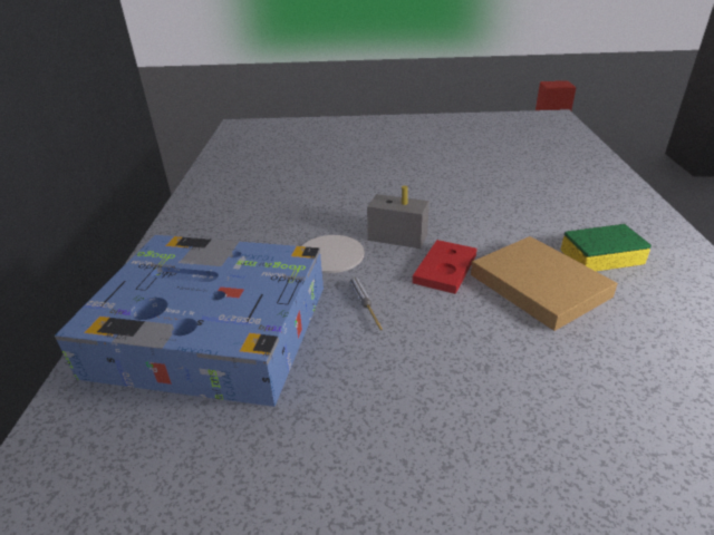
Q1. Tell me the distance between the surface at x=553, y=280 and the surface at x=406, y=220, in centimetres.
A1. 21

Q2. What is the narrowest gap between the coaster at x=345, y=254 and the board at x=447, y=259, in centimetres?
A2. 8

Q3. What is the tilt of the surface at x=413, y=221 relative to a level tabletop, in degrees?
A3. 90

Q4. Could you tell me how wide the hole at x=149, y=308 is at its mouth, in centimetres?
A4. 4

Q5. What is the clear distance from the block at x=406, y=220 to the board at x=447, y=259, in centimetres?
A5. 2

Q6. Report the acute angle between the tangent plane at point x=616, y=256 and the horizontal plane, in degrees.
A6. 89

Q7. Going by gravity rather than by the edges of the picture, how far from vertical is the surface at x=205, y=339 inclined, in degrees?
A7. 90

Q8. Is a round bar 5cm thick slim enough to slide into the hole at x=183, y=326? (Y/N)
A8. N

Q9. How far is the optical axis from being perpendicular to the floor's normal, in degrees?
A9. 34

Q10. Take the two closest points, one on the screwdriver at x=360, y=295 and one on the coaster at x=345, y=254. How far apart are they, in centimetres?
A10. 3

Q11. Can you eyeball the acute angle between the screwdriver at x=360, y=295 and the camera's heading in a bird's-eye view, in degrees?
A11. 17

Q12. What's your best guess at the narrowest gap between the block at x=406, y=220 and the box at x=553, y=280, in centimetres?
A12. 9

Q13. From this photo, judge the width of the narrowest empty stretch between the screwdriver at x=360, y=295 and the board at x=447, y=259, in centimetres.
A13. 6

